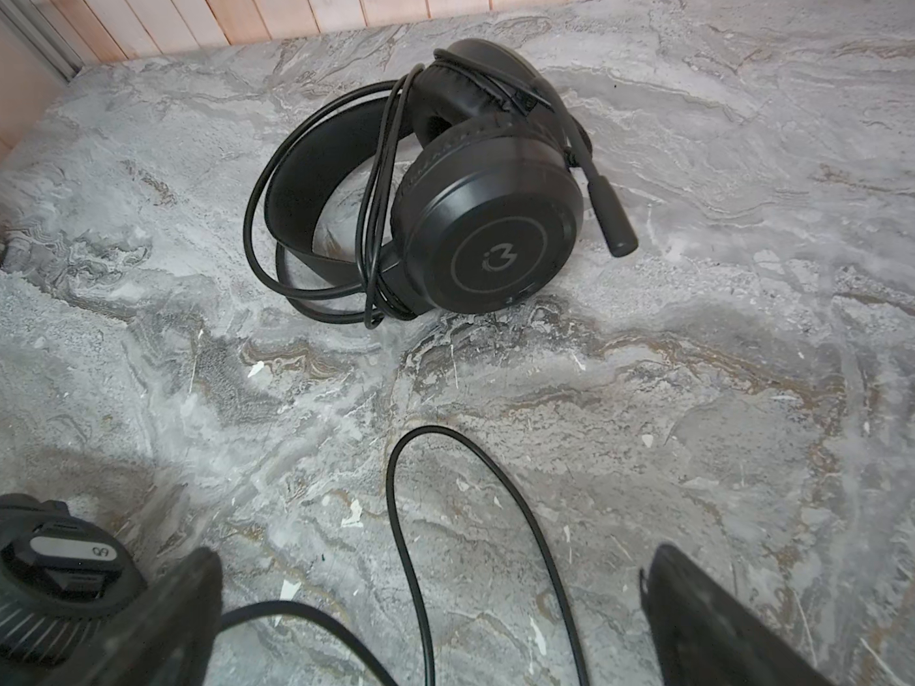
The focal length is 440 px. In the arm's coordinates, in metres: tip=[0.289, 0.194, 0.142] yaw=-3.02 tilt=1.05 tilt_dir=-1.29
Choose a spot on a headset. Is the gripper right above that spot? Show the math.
Headset: at (485, 212)
Where the gripper would land: (500, 592)
Offset right in the picture ≈ 0.018 m (measured in the arm's xy plane; from this camera angle, the point appears left of the landing spot)
Offset up in the picture ≈ 0.136 m
Picture right, in the arm's axes = (cos(yaw), sin(yaw)) = (cos(-3.02), sin(-3.02)) = (-0.993, -0.121)
Picture up, in the arm's axes = (-sin(yaw), cos(yaw)) = (0.121, -0.993)
Move = offset right * picture right + offset up * picture up = 0.018 * (-0.993, -0.121) + 0.136 * (0.121, -0.993) = (-0.001, -0.137) m
Target = tip + move = (0.289, 0.194) + (-0.001, -0.137) = (0.288, 0.057) m
Distance to move = sqrt((-0.001)^2 + (-0.137)^2) = 0.137 m
Lined up (within 0.02 m)? 0.137 >= 0.02, so no
